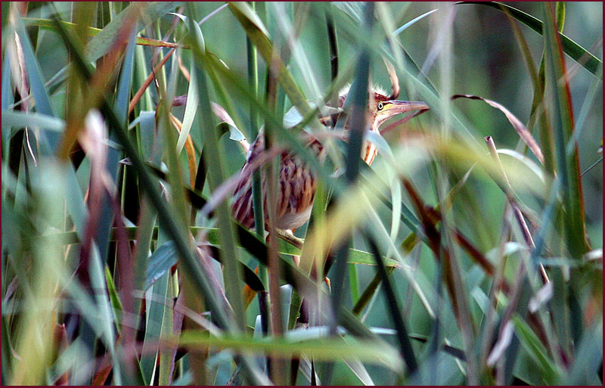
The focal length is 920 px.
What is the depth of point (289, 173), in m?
0.949
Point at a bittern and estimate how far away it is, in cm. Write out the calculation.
Pixel: (302, 174)
Edges: (237, 219), (415, 101)
Size in the image = sqrt((415 - 237)^2 + (219 - 101)^2) = 214 px
Physical size ≈ 22.0 cm
Distance = focal length * physical size / size in the image = 920 * 22.0 / 214 = 94.6 cm
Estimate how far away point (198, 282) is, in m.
0.561
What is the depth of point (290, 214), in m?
0.943
